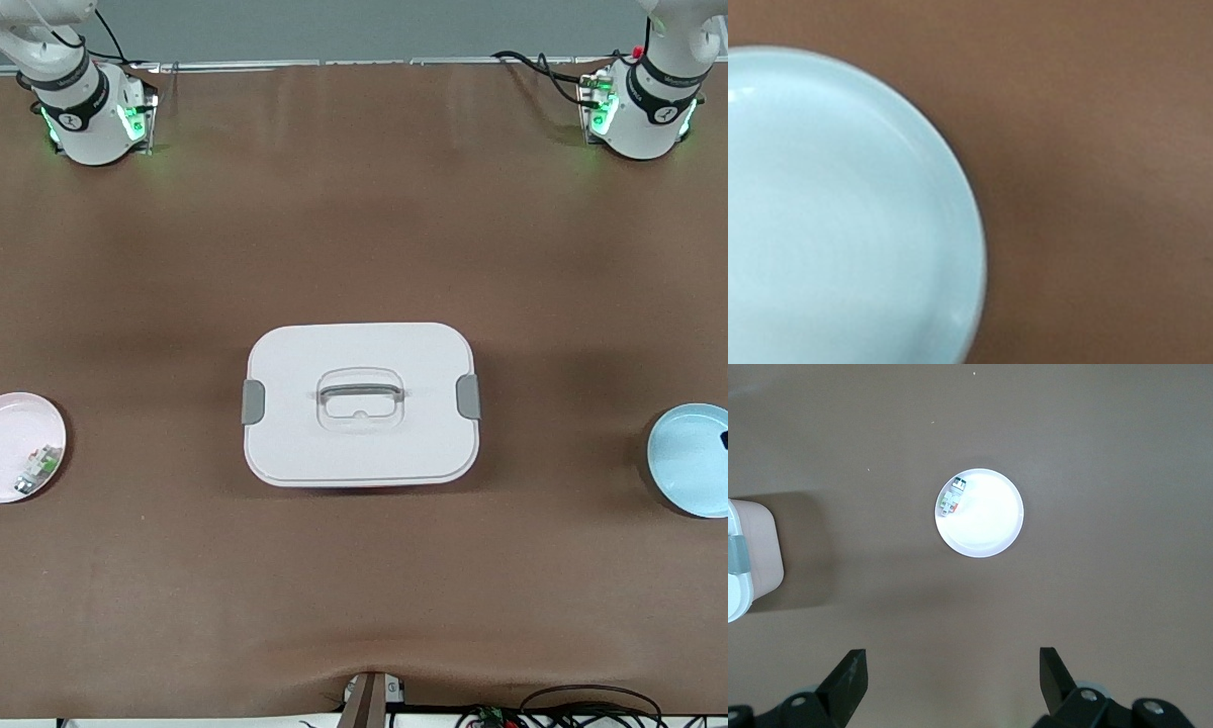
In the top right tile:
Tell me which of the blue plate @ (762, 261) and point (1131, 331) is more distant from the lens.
Point (1131, 331).

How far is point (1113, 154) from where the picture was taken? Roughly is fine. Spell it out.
Thirty-four centimetres.

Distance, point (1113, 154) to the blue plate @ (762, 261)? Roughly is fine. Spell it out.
Sixteen centimetres.

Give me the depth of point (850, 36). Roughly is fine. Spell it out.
Thirty-one centimetres.

